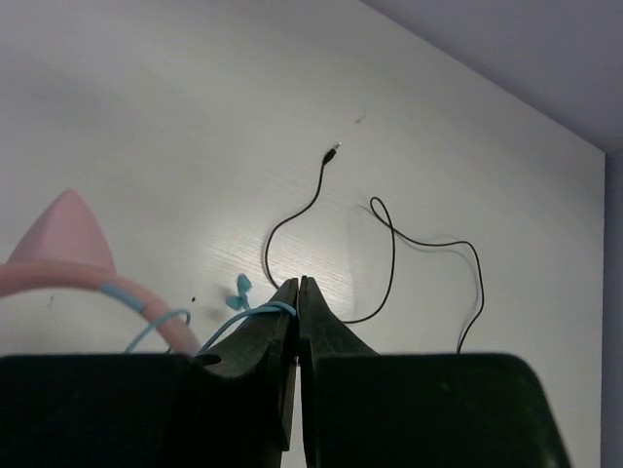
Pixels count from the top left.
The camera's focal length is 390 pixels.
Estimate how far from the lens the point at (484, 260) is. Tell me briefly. Estimated at 51.0 cm.
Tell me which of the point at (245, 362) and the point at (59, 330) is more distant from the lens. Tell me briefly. The point at (59, 330), by depth.
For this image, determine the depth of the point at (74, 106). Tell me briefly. Somewhere near 37.0 cm.
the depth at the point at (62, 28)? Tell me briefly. 38.3 cm, roughly.
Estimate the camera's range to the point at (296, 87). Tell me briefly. Estimated at 46.9 cm.
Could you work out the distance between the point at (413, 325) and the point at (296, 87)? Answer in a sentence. That's roughly 31.7 cm.
